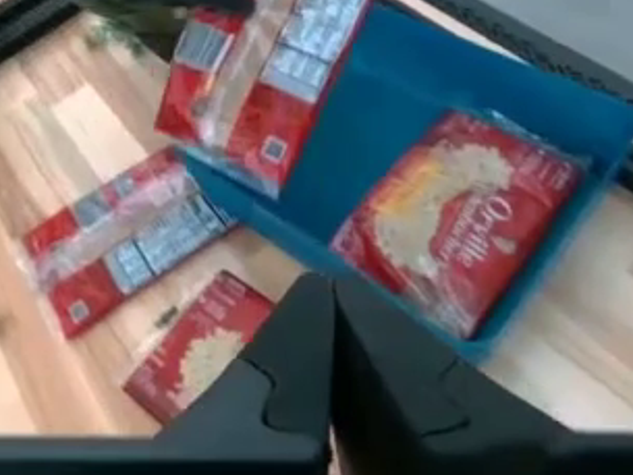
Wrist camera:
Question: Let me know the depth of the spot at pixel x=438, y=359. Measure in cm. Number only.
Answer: 7.6

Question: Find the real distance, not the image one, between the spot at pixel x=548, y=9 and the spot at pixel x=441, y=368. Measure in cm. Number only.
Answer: 188.7

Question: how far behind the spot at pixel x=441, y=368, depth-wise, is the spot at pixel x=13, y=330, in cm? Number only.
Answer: 41.5

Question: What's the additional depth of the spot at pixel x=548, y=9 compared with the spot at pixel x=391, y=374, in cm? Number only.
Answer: 168.8

